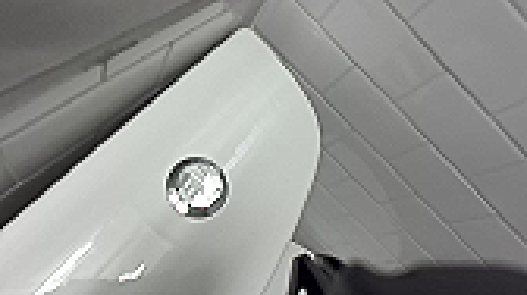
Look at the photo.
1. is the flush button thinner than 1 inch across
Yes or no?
No.
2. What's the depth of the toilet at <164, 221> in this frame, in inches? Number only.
10.0
